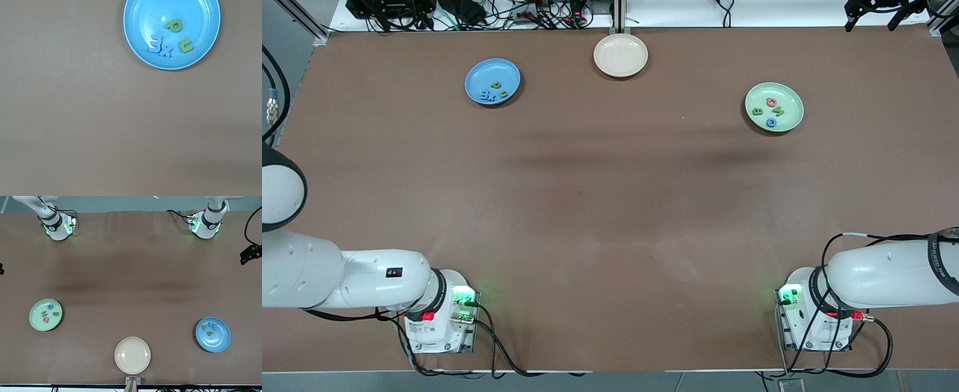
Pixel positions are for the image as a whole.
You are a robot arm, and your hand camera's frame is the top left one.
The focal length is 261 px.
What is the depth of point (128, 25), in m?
0.543
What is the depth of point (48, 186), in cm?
64.6
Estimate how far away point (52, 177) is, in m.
0.640
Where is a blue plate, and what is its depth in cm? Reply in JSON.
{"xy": [152, 4], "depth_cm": 54.5}
